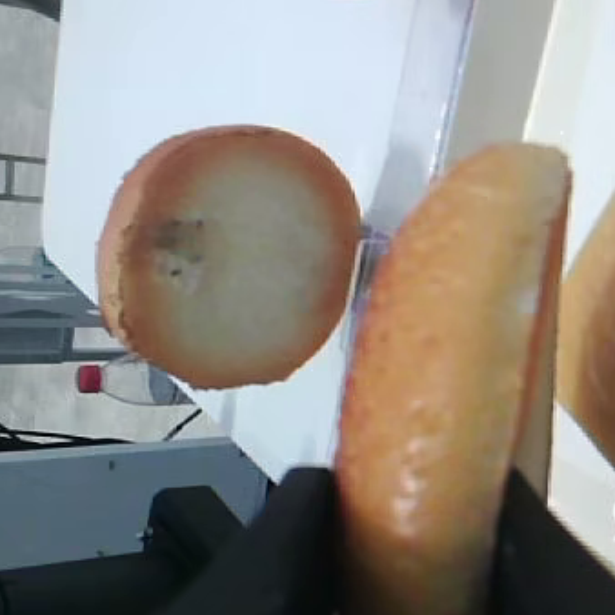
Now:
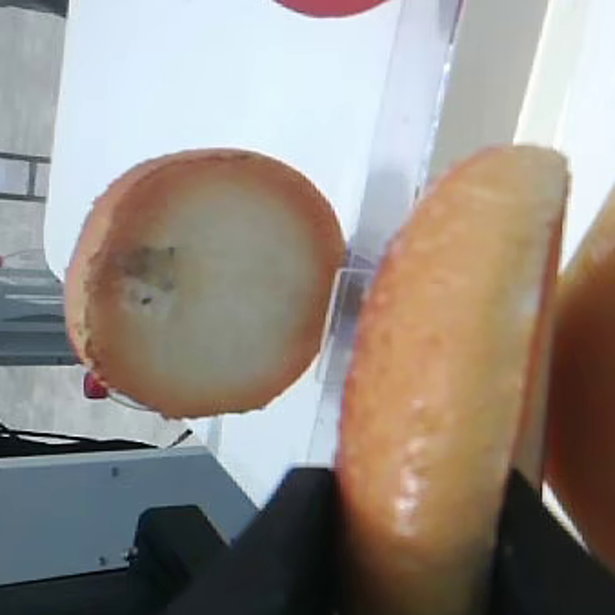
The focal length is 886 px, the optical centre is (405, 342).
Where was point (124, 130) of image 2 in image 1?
[125, 117]
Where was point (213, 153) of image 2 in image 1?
[238, 129]
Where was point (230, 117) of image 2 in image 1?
[236, 101]
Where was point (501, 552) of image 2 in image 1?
on the gripper
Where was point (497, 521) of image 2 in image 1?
on the gripper
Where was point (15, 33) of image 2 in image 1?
out of view
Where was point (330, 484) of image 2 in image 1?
on the gripper
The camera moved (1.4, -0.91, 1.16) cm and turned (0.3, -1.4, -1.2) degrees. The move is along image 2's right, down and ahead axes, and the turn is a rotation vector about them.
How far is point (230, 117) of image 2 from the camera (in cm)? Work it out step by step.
Same point in image 1: (236, 101)
Lens distortion: small
Without the rotation = (236, 101) rotated by (-0.3, 1.4, 1.2) degrees = (264, 104)
Disparity in x = 264 - 230 = 34 px
Pixels from centre = 264 - 405 = -141 px
Depth = (focal length * move right - pixels from centre * move ahead) / disparity = (886 * 1.4 - (-141) * 1.16) / 34 = (1240.4 - (-163.56)) / 34 = 1403.96 / 34 = 41.3 cm
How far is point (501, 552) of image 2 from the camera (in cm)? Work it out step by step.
Same point in image 1: it moves with the camera, so can't triangulate
Depth ≈ 9.8 cm
